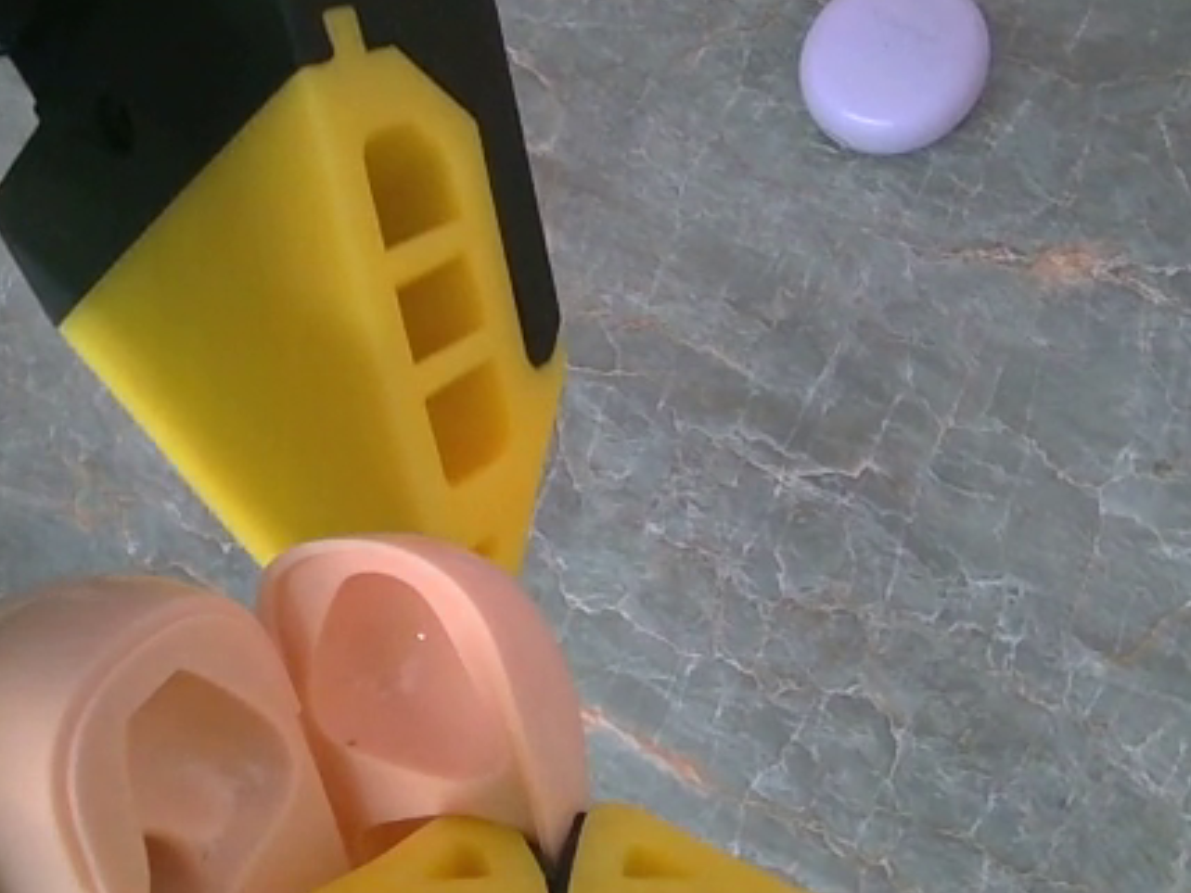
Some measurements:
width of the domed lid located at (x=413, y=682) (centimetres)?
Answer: 2.1 centimetres
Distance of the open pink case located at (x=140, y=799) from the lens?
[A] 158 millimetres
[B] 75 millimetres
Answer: B
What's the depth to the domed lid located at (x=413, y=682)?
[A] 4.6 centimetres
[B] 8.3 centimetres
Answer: B
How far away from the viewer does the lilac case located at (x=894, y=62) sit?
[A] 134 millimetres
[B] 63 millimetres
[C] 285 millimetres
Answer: C
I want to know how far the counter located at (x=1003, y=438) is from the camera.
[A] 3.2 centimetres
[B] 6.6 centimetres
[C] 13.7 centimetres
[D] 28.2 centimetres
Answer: D
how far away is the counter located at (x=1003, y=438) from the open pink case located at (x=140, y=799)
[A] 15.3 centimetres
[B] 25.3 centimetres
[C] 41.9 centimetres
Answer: B
